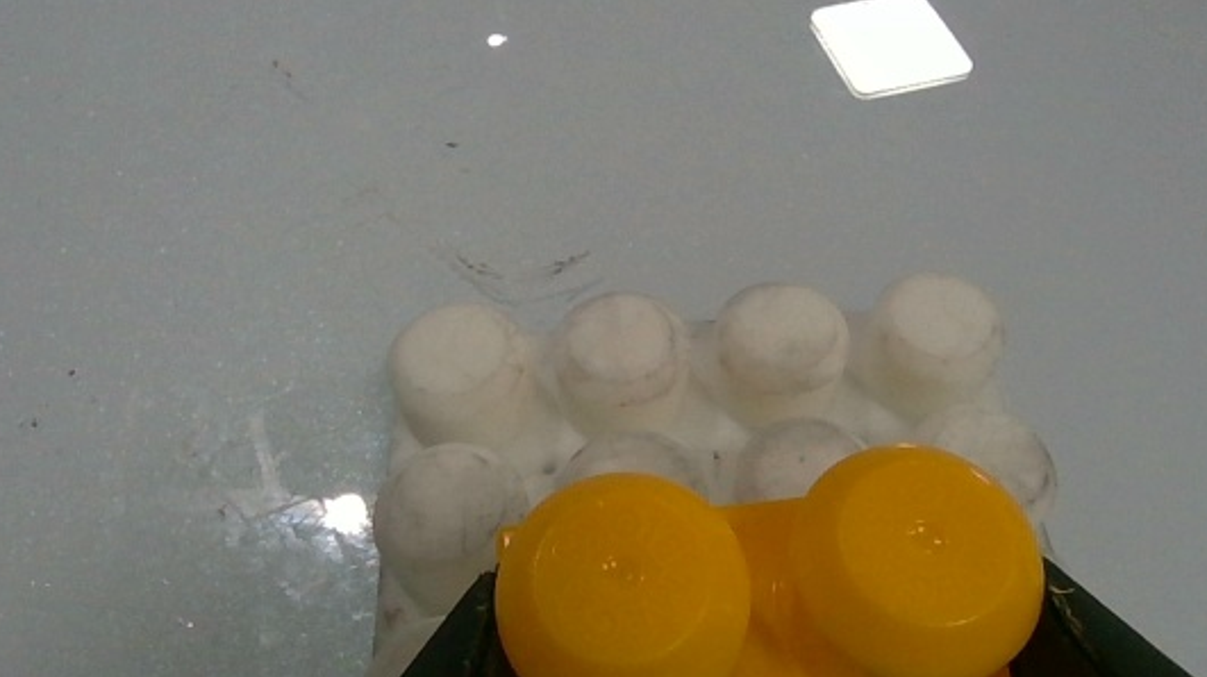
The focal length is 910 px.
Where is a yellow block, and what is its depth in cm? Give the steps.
Position in the image: (708, 653)
Endpoints: (509, 655), (1040, 598)
Apparent span = √((1040 − 509)² + (655 − 598)²) = 534 px
Real span ≈ 5.0 cm
Depth = focal length × real span / apparent span = 910 × 5.0 / 534 = 8.5 cm
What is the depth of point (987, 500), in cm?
8.9
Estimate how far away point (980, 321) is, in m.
0.18
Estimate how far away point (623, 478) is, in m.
0.09
